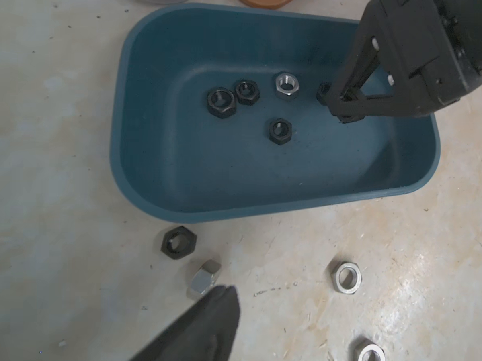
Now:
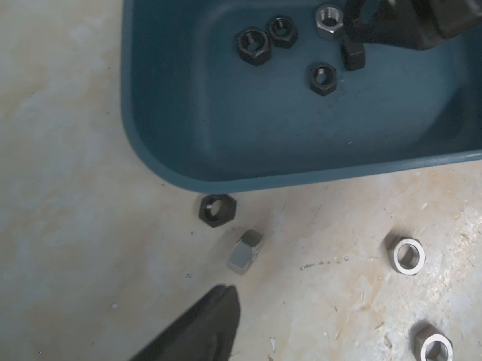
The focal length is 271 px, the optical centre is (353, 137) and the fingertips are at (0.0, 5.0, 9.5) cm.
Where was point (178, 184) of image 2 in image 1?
[153, 215]
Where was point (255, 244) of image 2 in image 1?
[214, 271]
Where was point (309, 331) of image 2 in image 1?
[260, 352]
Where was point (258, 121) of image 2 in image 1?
[221, 164]
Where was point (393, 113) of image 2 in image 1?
[337, 160]
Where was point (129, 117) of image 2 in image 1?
[117, 156]
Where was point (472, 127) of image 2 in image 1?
[398, 171]
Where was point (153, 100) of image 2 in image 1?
[134, 145]
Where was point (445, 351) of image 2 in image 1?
[378, 360]
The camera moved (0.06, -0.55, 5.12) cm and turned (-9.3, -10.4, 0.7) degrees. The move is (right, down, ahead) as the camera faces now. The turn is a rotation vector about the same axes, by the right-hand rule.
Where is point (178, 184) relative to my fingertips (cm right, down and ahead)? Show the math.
Match in image 1: (153, 215)
Lens distortion: small
Corrected for the turn = (153, 215) rotated by (9.3, 10.4, -0.7) degrees = (226, 165)
Parallax in x = 226 - 178 = 48 px
Pixels from centre = 226 - 353 = -127 px
Depth = (focal length × move right - pixels from centre × move ahead) / parallax = (271 × 0.06 - (-127) × 5.12) / 48 = (16.26 - (-650.24)) / 48 = 666.5 / 48 = 13.9 cm
Right of the camera = (x - centre x) × depth / focal length = (178 - 353) × 13.9 / 271 = -9.0 cm
Down from the camera = (y - centre y) × depth / focal length = (184 - 137) × 13.9 / 271 = 2.4 cm
Offset = (right, down, depth) - fingertips = (-9.0, 2.4, 13.9) - (0.0, 5.0, 9.5) = (-9.0, -2.6, 4.4) cm
Between the fingers? no
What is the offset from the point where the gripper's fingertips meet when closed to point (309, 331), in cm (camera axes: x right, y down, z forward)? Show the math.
Match in image 1: (260, 352)
Lens distortion: small
Corrected for the turn = (260, 352) rotated by (9.3, 10.4, -0.7) degrees = (321, 282)
Parallax in y = 282 - 331 = -49 px
Pixels from centre = 282 - 137 = 145 px
Depth = (focal length × move down - pixels from centre × move ahead) / parallax = (271 × (-0.55) - 145 × 5.12) / (-49) = (-149.05 - 742.4) / (-49) = -891.45 / (-49) = 18.2 cm
Right of the camera ≈ -3.0 cm
Down from the camera ≈ 12.2 cm
Offset = (right, down, depth) - fingertips = (-3.0, 12.2, 18.2) - (0.0, 5.0, 9.5) = (-3.0, 7.2, 8.7) cm
Between the fingers? no
